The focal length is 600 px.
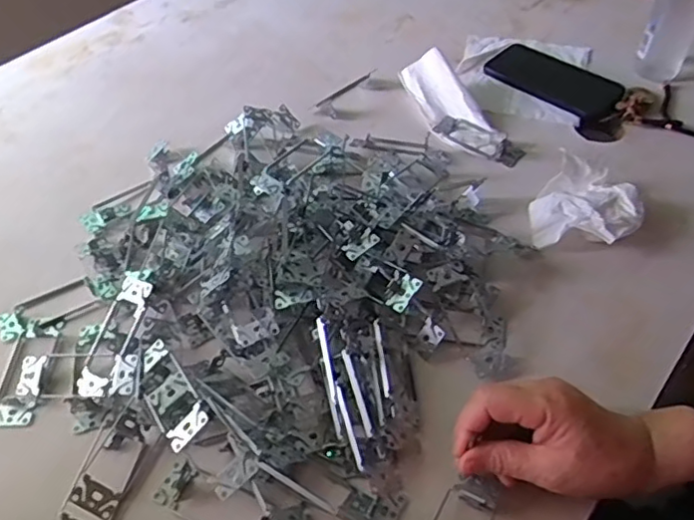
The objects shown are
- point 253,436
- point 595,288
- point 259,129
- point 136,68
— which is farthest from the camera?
point 136,68

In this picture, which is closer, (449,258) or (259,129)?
(449,258)

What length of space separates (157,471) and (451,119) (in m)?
0.477

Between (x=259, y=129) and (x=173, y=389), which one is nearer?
(x=173, y=389)

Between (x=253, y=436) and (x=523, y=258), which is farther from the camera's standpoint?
(x=523, y=258)

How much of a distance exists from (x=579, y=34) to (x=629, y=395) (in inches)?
19.72

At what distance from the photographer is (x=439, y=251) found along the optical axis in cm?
54.3

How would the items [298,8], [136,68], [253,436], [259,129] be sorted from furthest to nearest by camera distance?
[298,8], [136,68], [259,129], [253,436]

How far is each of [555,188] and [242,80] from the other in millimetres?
440

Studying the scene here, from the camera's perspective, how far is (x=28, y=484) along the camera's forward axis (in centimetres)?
46.1

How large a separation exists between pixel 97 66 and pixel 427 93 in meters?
0.449

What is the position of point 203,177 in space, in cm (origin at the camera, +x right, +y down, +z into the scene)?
(-15.3, -8.8, 64.3)

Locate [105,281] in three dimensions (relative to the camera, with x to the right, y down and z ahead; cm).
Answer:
(-23.3, 2.1, 58.1)

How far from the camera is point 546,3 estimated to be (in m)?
0.835

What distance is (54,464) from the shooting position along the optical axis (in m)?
0.471

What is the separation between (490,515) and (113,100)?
65.2cm

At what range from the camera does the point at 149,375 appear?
48.8 cm

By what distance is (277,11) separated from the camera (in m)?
0.895

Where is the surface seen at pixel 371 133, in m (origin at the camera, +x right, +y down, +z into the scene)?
(0.028, -0.146, 0.697)

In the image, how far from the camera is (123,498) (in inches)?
17.77

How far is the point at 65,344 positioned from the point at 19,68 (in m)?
0.484

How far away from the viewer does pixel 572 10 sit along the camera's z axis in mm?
831

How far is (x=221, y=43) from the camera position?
85.2cm
